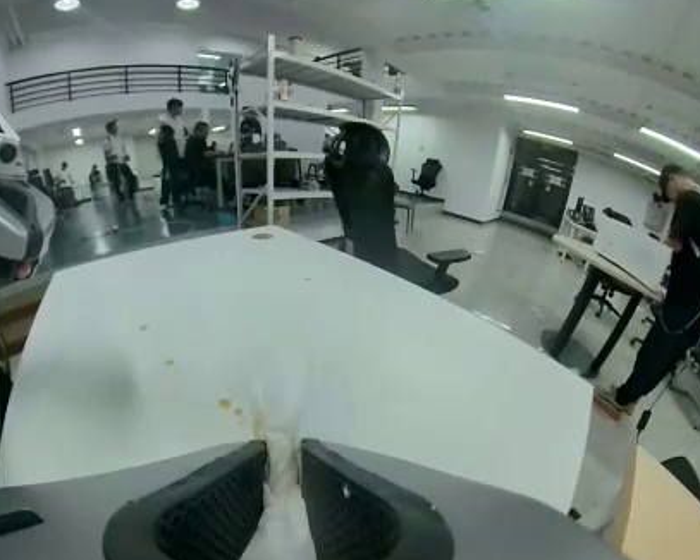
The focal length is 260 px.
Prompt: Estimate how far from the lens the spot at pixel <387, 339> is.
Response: 12.8 inches

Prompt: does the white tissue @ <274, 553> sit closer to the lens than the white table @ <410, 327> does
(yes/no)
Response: Yes

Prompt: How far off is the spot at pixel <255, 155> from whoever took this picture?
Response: 88.6 inches

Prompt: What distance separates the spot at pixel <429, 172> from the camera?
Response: 244.0 inches

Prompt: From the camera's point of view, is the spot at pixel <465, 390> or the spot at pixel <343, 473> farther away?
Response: The spot at pixel <465, 390>

